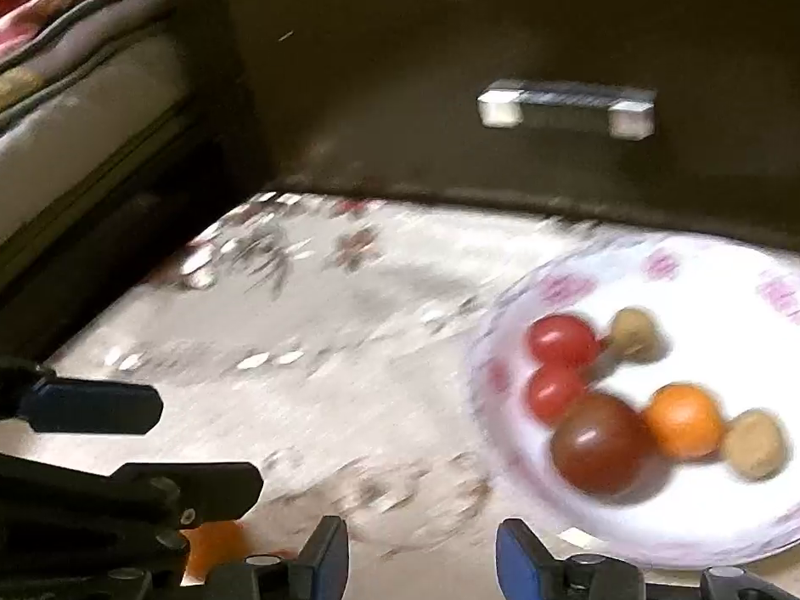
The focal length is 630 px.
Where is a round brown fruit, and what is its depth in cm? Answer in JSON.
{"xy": [601, 446], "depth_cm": 22.0}
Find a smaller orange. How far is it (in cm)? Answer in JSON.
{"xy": [682, 416], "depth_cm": 22.9}
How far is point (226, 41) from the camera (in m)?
0.369
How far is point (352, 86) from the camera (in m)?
0.361
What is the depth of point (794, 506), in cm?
20.6
